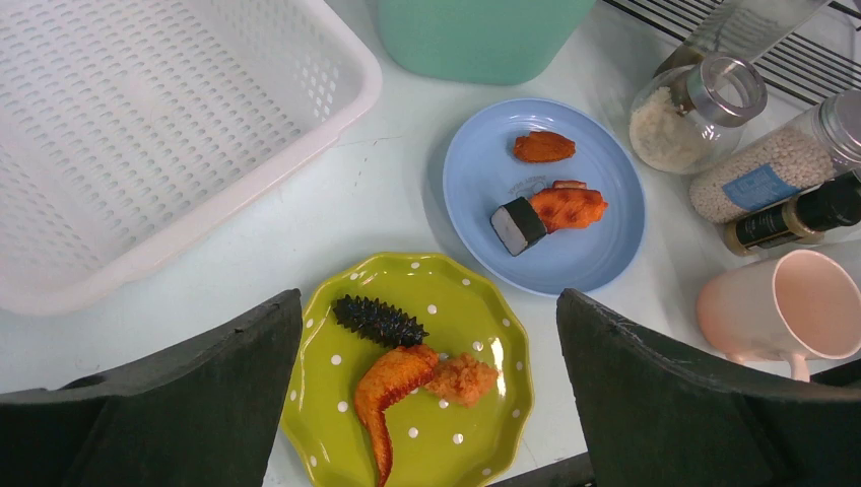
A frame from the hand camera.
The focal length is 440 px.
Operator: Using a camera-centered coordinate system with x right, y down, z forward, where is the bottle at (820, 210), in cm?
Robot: (32.9, -2.9, 36.8)
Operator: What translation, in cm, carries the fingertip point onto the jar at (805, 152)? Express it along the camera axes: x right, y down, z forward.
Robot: (30.5, -9.4, 20.3)
